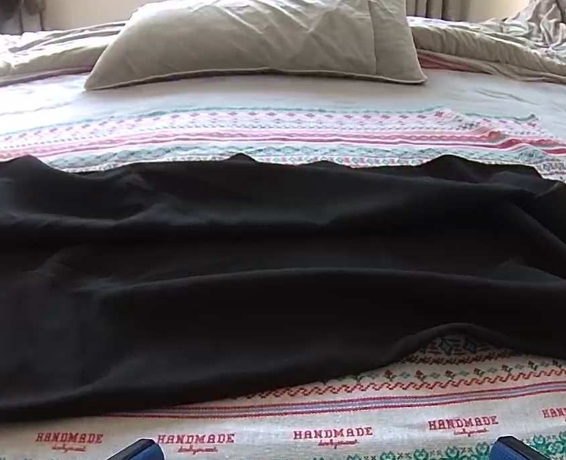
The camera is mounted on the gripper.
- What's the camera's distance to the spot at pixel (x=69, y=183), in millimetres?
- 440 millimetres
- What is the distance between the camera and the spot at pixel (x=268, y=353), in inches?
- 10.8 inches
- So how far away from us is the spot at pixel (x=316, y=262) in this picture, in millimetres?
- 362 millimetres
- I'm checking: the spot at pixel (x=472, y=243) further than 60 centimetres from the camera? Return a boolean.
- false
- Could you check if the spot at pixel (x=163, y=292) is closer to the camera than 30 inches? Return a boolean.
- true
